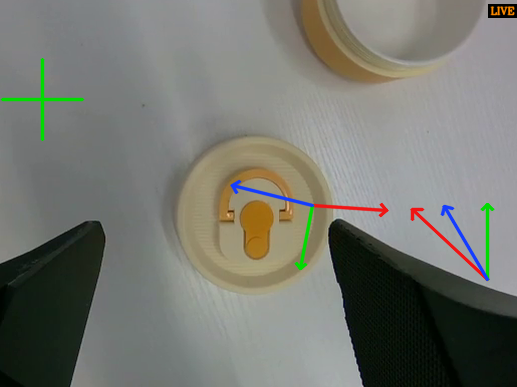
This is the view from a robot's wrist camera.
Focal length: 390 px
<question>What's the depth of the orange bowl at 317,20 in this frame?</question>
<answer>10.3 inches</answer>
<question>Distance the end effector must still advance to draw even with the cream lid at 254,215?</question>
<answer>3.2 inches</answer>
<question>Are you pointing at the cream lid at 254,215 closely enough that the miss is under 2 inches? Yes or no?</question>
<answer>no</answer>
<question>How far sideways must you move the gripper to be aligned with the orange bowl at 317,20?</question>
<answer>2.7 inches right</answer>
